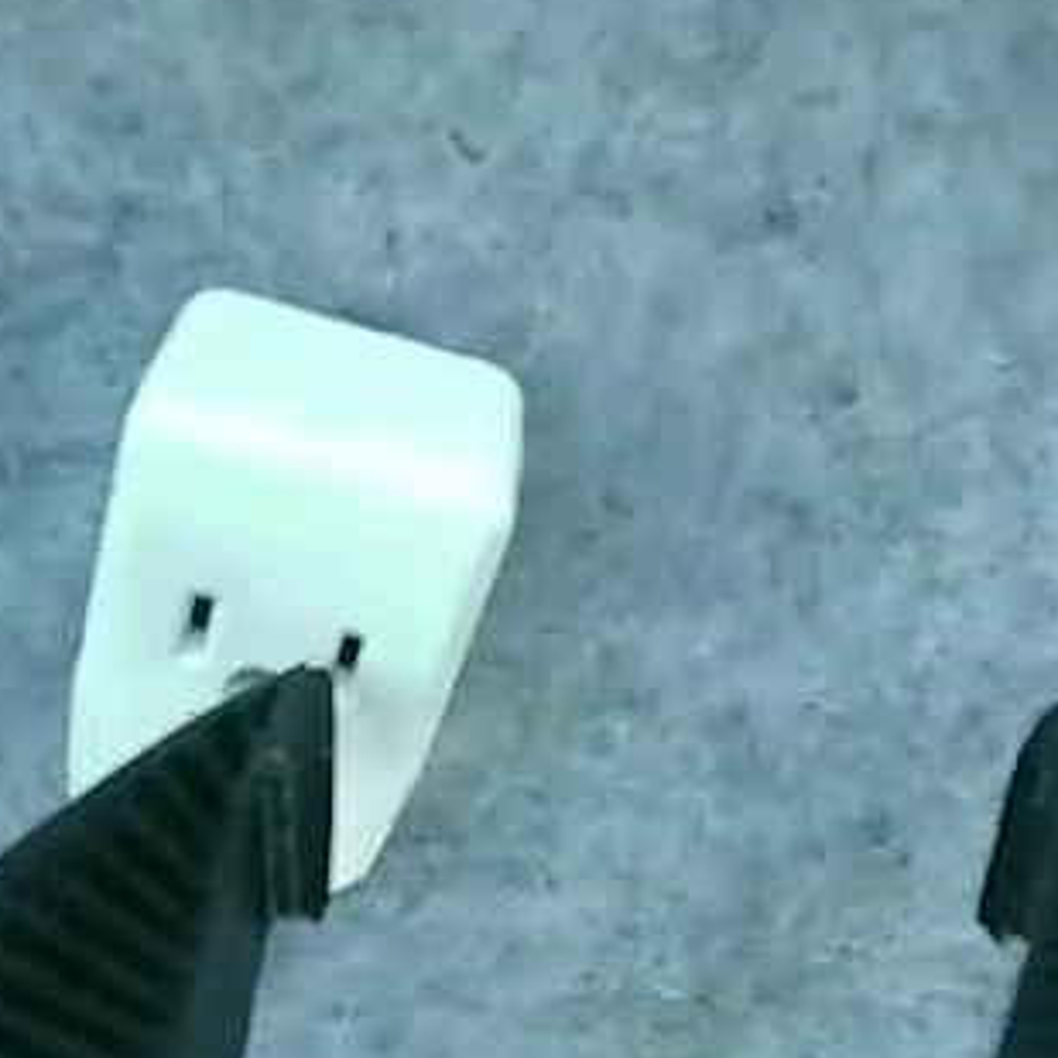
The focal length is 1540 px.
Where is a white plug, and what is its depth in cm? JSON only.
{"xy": [320, 474], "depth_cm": 12.7}
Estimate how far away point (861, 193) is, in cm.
12.6
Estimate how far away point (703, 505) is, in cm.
13.8
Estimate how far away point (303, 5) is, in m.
0.121
